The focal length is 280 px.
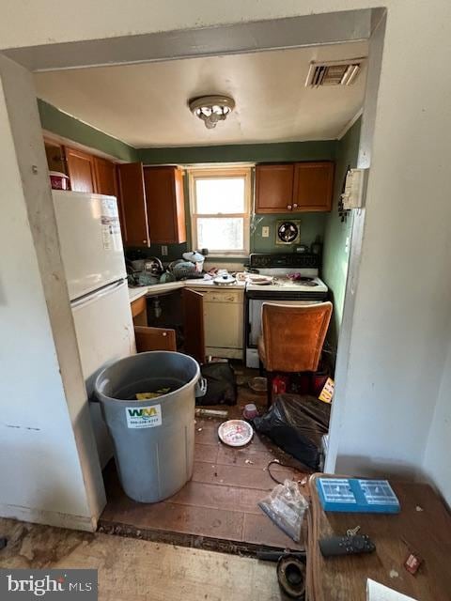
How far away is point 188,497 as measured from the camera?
5.07ft

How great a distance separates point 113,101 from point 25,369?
1.72 m

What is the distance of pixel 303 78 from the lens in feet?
5.03

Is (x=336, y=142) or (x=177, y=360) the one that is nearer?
(x=177, y=360)

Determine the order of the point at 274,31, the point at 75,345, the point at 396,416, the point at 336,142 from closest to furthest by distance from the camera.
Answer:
the point at 274,31
the point at 396,416
the point at 75,345
the point at 336,142

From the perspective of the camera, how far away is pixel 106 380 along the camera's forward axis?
1509 millimetres

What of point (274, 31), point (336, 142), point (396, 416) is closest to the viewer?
point (274, 31)

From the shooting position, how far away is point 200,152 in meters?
2.97

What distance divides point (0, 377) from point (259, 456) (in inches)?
59.2

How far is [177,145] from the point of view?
2.91m

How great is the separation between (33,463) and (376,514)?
1.44 metres

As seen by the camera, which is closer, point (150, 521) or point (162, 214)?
point (150, 521)

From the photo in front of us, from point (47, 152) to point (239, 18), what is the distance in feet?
6.40

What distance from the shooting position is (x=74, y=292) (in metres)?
1.33

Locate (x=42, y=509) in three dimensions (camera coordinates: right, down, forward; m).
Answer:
(-0.91, 1.04, 1.39)

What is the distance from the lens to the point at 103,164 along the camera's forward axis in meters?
2.61

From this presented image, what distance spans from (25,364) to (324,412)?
1.73m

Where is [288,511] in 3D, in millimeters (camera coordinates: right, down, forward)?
(324, 1076, 1425)

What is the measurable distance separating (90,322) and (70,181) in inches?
53.8

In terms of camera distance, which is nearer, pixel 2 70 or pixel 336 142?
pixel 2 70

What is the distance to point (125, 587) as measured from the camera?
116 centimetres

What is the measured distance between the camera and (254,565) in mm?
1238

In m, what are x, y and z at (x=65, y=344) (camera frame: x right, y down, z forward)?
(-0.66, 0.18, 1.14)
